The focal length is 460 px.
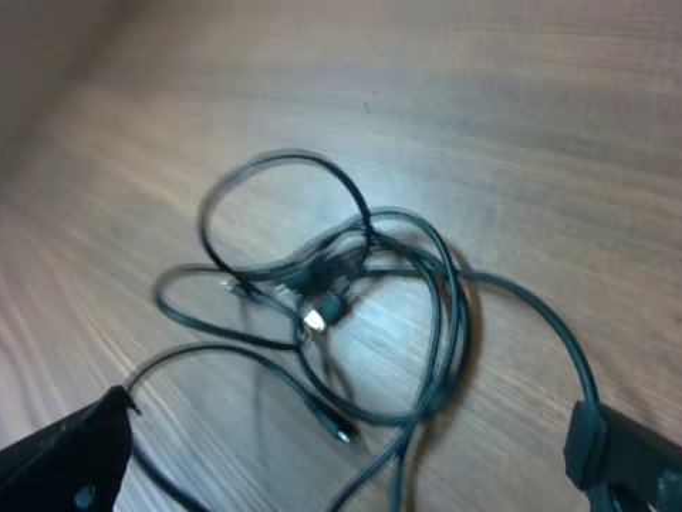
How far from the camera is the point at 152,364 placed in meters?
0.39

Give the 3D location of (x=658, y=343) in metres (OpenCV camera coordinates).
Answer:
(0.157, 0.043, 0.221)

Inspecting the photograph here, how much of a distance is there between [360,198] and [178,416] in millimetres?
216

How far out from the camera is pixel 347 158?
37.9 centimetres

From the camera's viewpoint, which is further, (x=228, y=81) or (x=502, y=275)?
(x=228, y=81)

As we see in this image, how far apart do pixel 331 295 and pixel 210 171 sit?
0.22 m

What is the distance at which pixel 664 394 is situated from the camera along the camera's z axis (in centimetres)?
21.2

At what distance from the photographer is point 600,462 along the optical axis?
0.08 metres

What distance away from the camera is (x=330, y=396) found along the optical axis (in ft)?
0.96

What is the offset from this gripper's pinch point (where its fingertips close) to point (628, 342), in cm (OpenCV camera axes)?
(14.3, 0.9, 13.3)

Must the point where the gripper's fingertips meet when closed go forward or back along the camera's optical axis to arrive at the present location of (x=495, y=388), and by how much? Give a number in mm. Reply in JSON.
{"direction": "forward", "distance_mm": 155}

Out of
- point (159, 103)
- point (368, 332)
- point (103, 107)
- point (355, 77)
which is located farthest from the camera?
point (103, 107)

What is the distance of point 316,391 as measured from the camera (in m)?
0.30

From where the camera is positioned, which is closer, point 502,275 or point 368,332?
point 502,275

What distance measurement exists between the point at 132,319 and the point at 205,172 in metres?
0.16

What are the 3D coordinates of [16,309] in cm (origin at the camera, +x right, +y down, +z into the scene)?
(-37.7, 6.2, 54.3)

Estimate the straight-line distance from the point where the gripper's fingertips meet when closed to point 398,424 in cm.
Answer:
18.5

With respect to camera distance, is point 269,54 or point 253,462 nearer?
point 253,462

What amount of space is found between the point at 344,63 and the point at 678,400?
370 millimetres

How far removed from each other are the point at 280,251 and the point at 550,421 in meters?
0.23

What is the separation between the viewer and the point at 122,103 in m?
0.64

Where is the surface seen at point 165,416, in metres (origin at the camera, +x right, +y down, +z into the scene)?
(-0.136, 0.124, 0.361)

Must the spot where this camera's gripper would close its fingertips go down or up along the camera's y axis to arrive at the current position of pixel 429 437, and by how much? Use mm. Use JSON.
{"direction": "down", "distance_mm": 67}

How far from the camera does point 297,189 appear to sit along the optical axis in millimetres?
393

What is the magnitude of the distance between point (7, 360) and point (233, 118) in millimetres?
357

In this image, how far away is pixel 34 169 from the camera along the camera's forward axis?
688 millimetres

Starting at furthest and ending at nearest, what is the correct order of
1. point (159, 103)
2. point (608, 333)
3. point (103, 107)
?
point (103, 107) → point (159, 103) → point (608, 333)
